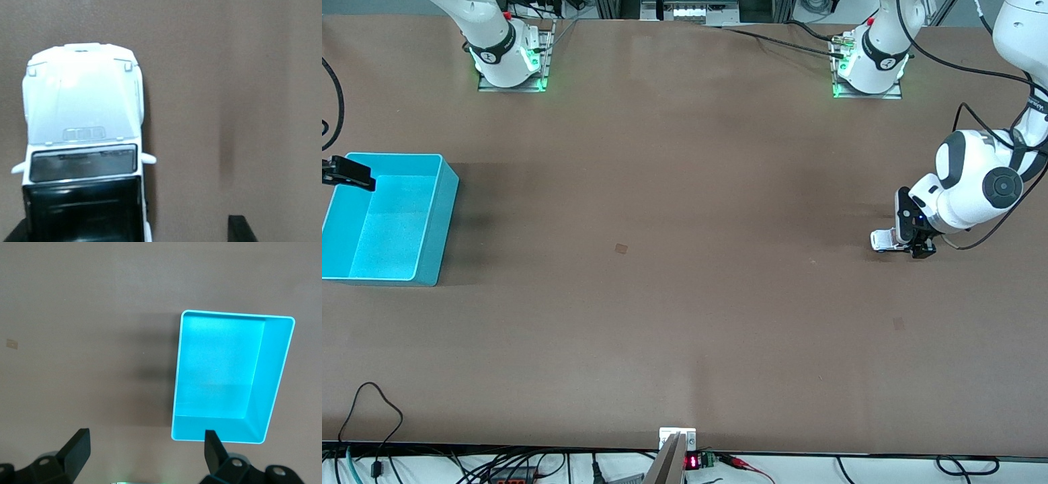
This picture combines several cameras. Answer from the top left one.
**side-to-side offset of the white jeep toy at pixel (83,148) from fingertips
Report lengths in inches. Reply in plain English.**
0.8 inches left.

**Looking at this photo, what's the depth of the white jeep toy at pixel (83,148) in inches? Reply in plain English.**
Somewhere near 5.2 inches.

